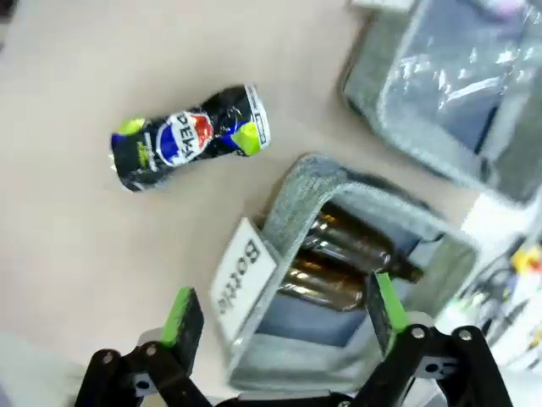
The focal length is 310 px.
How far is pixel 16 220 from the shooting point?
267 millimetres

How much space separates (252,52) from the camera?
9.71 inches

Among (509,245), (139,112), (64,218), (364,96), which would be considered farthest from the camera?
(509,245)

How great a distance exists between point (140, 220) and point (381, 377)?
0.917ft

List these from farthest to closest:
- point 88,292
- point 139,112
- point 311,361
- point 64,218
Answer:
point 311,361 > point 88,292 > point 64,218 > point 139,112

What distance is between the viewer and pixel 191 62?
24.1 centimetres

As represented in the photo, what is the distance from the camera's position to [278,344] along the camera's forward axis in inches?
15.57

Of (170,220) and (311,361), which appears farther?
(311,361)

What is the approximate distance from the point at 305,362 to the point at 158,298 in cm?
22.8

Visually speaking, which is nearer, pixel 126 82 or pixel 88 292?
pixel 126 82

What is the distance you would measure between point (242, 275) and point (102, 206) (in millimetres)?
160

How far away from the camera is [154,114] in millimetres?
255

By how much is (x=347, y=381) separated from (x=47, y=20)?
583 millimetres

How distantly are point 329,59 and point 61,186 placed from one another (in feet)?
0.964

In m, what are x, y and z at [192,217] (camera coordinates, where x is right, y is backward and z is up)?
(-0.080, -0.305, -0.009)

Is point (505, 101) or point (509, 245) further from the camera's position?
point (509, 245)

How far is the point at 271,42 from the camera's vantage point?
0.805 ft

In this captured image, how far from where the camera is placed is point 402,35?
0.184m

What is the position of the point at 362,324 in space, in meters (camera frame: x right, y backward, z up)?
(0.131, -0.406, -0.166)

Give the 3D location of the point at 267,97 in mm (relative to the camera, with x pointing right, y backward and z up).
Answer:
(-4, -266, 100)

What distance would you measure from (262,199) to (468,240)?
0.729 ft

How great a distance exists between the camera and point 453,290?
30.9 cm

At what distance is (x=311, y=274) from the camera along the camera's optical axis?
300 mm
